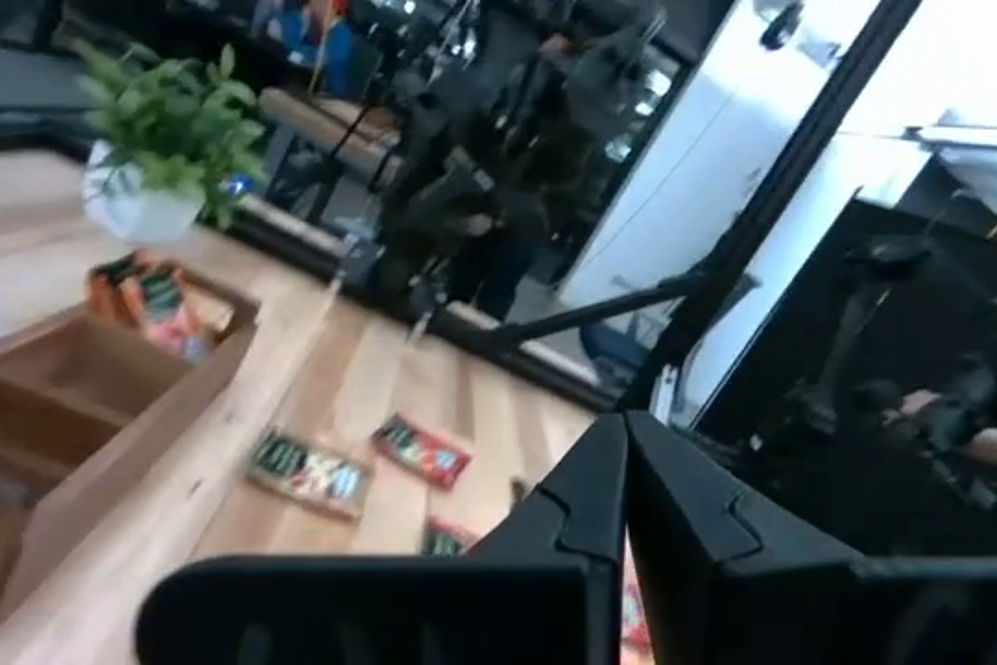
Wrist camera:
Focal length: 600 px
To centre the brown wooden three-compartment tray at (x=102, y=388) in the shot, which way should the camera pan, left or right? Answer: left
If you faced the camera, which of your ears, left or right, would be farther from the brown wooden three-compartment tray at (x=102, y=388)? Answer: left
